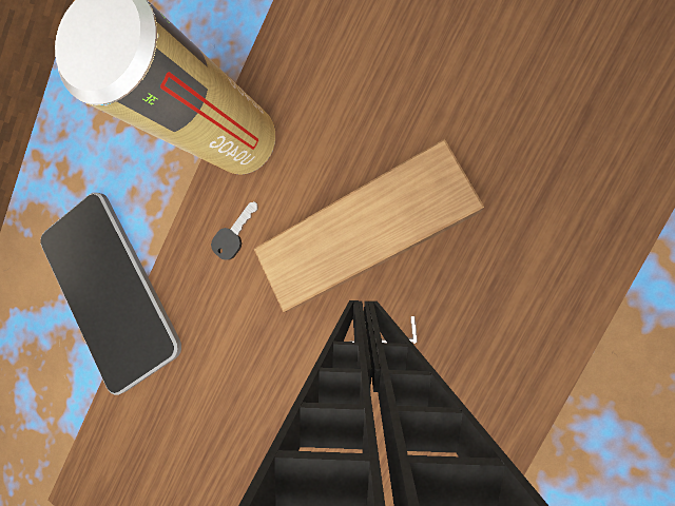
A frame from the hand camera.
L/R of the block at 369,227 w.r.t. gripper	right
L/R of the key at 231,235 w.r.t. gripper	left
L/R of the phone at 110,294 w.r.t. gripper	left
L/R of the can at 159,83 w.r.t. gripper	left
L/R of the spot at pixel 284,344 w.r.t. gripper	left
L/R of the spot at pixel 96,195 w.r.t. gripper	left
